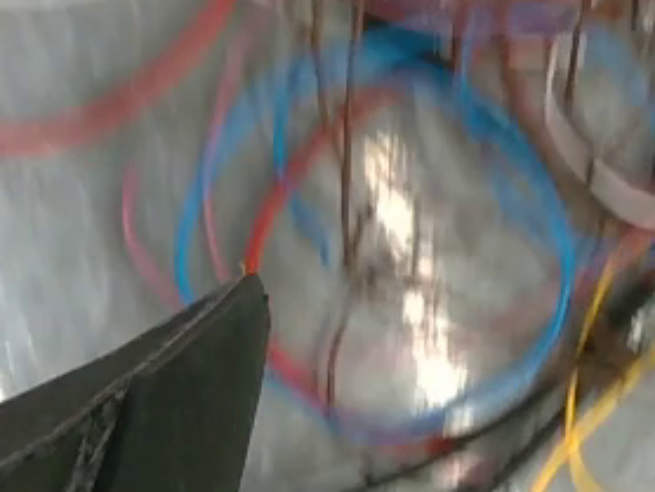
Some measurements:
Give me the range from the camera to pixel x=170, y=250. roughly 24.7 centimetres
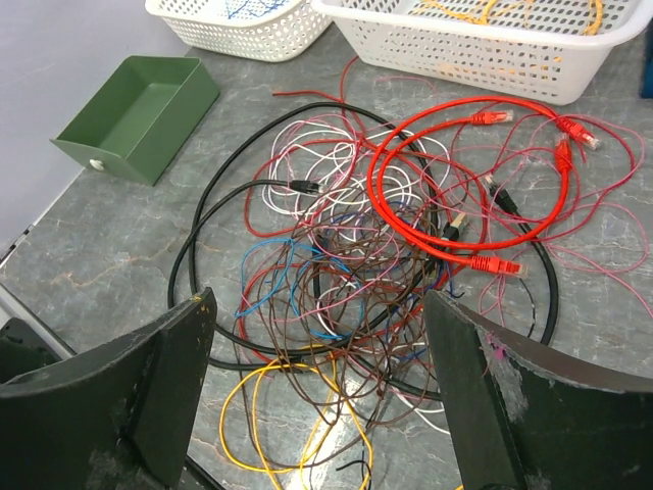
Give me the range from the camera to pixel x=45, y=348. roughly 46.8 centimetres
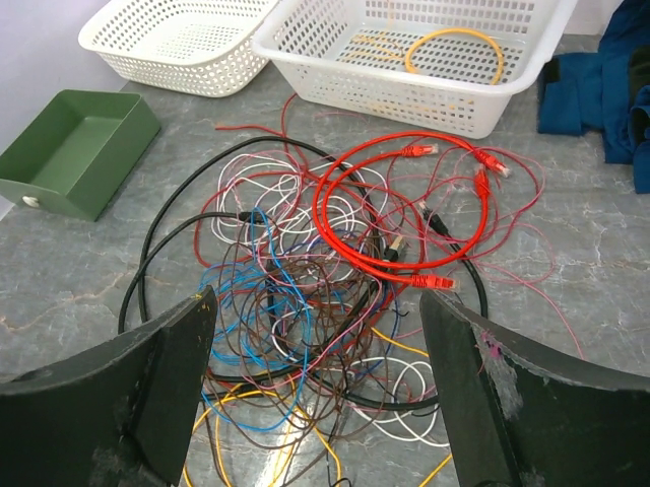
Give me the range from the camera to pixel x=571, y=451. roughly 6.2 centimetres
